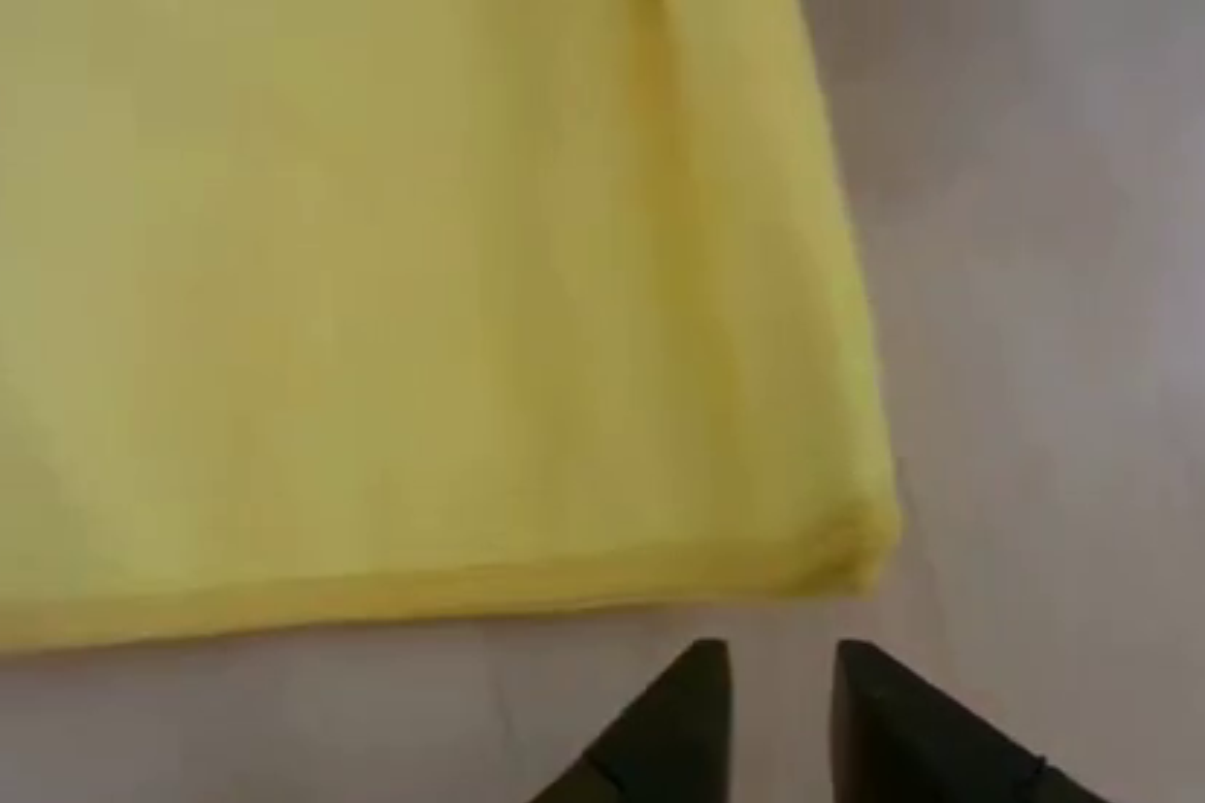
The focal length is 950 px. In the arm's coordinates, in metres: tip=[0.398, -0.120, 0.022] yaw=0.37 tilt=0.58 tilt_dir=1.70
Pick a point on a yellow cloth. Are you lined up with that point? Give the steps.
Yellow cloth: at (315, 306)
Spot straight below the gripper: (742, 696)
Gap right in the picture ≈ -0.063 m
Gap up in the picture ≈ 0.054 m
Picture right, in the arm's axes = (cos(yaw), sin(yaw)) = (cos(0.37), sin(0.37)) = (0.932, 0.362)
Picture up, in the arm's axes = (-sin(yaw), cos(yaw)) = (-0.362, 0.932)
Move = gap right · picture right + gap up · picture up = -0.063 · (0.932, 0.362) + 0.054 · (-0.362, 0.932) = (-0.078, 0.028) m
Target = tip + move = (0.398, -0.120) + (-0.078, 0.028) = (0.320, -0.092) m
Length of the move = √((-0.078)² + 0.028²) = 0.083 m
Lined up (within 0.02 m)? 0.083 ≥ 0.02, so no
